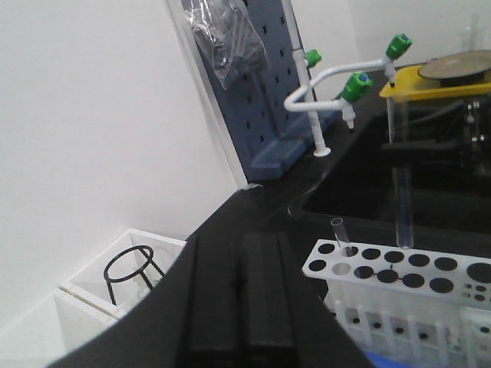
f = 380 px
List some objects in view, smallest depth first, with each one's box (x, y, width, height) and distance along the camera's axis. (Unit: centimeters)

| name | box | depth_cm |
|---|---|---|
| white plastic bin | [0, 290, 117, 78] | 62.3 |
| white plastic bin | [61, 228, 125, 90] | 65.4 |
| clear plastic bag | [186, 0, 83, 90] | 81.7 |
| white lab faucet | [282, 0, 130, 156] | 98.5 |
| blue pegboard drying rack | [204, 0, 109, 181] | 103.1 |
| yellow plastic tray | [380, 65, 111, 35] | 118.5 |

